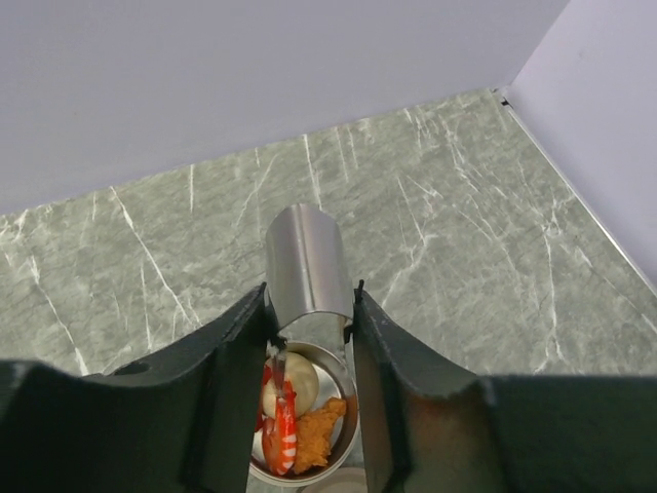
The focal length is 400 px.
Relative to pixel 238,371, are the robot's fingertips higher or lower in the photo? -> higher
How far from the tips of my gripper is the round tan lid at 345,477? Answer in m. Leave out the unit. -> 0.269
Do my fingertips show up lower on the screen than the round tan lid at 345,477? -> no
